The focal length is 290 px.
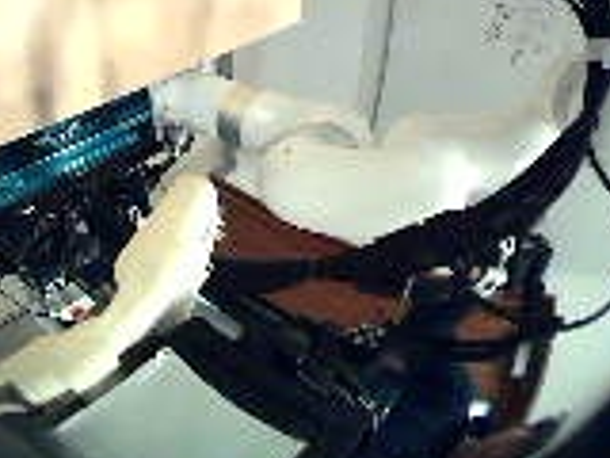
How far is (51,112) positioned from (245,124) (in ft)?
0.77

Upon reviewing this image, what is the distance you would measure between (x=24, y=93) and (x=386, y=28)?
42.40 inches

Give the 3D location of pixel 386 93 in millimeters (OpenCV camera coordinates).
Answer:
(333, -478, 1060)

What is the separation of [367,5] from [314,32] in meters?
0.26

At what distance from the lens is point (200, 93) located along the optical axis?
0.36 m

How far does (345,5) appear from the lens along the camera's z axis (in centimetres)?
86.2

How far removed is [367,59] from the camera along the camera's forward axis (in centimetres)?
99.5

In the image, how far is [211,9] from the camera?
1.066ft

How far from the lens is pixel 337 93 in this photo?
116.7 cm

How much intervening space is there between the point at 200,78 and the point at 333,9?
0.83 meters

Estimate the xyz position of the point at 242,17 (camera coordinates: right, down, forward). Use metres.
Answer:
(-0.101, -0.343, 0.394)

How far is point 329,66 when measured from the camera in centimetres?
108.6

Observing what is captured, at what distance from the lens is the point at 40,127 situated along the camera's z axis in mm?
231

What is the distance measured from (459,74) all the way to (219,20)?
0.90 m

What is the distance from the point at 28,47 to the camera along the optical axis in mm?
163

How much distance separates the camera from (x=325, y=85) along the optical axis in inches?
45.77

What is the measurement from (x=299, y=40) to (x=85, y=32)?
1.05 meters

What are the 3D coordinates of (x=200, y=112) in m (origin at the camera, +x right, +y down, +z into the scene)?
(-0.145, -0.150, 0.372)
